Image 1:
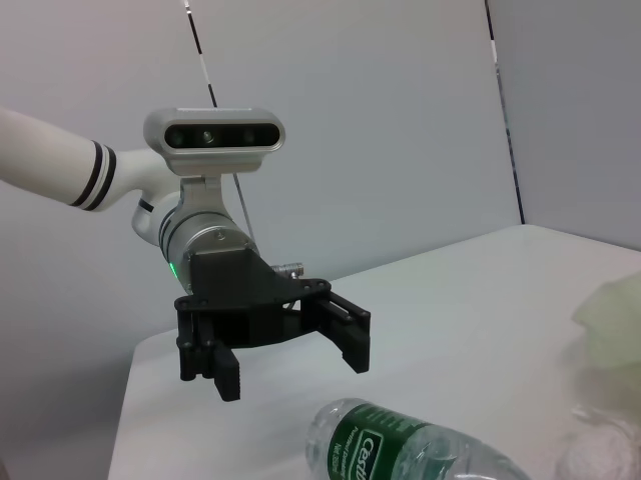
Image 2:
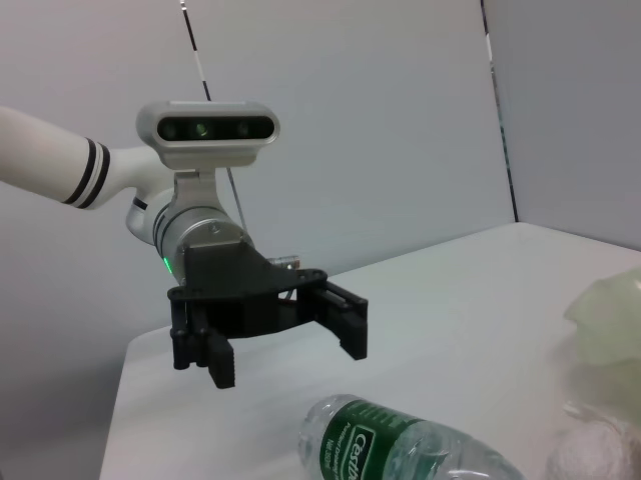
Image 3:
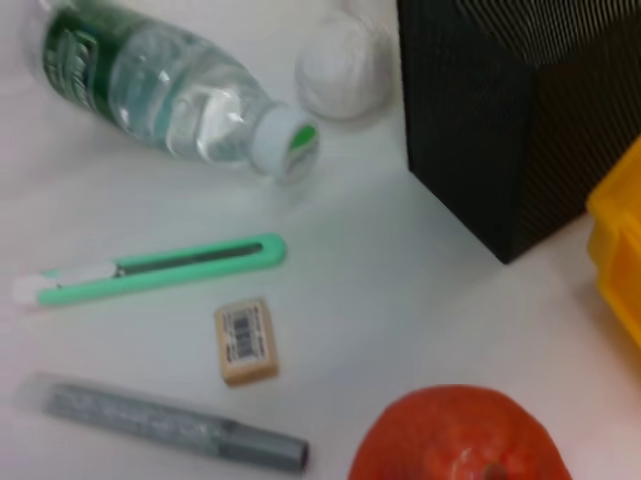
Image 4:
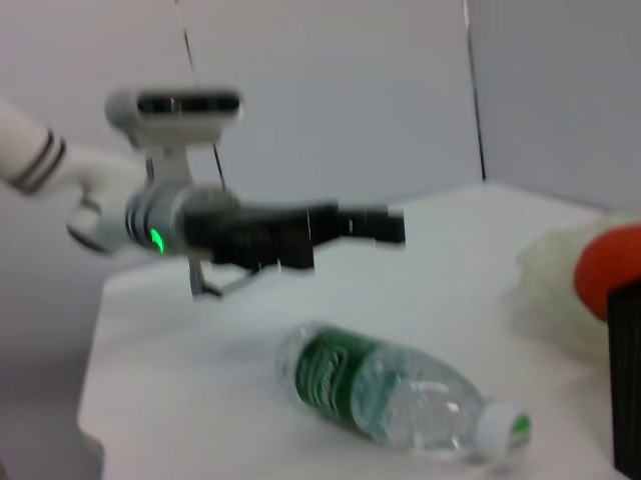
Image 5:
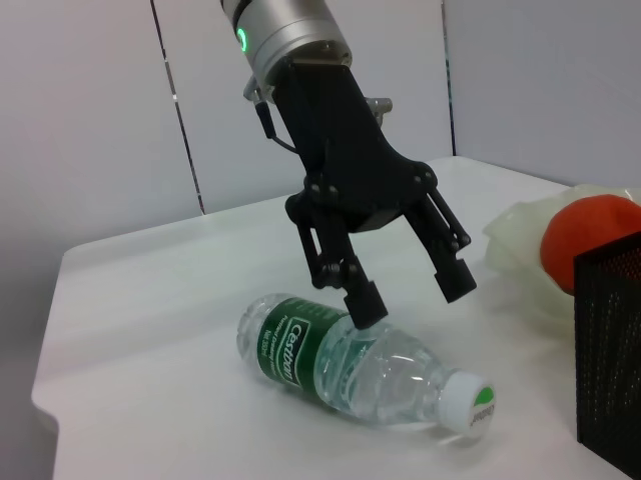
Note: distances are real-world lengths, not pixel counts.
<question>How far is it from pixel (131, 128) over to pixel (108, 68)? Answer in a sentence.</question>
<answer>The direct distance between pixel (131, 128) and pixel (108, 68) works out to 0.080 meters.</answer>
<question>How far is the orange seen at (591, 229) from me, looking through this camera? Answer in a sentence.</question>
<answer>Seen from the camera, the orange seen at (591, 229) lies at a depth of 0.442 meters.</answer>
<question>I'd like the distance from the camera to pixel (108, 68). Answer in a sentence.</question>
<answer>The camera's distance to pixel (108, 68) comes out to 0.783 meters.</answer>
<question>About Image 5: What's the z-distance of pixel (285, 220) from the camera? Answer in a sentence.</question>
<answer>Pixel (285, 220) appears at a camera distance of 0.785 meters.</answer>
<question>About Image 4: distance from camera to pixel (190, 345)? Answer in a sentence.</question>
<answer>Pixel (190, 345) has a depth from the camera of 0.584 meters.</answer>
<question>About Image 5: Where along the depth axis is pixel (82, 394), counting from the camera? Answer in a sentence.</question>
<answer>From the lens, pixel (82, 394) is about 0.457 meters away.</answer>
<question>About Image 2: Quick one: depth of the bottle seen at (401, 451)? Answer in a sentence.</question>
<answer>Along the camera's viewing axis, the bottle seen at (401, 451) is 0.336 meters out.</answer>
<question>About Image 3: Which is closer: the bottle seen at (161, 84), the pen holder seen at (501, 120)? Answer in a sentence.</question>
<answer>Comparing the bottle seen at (161, 84) and the pen holder seen at (501, 120), the smaller distance from the camera belongs to the pen holder.</answer>
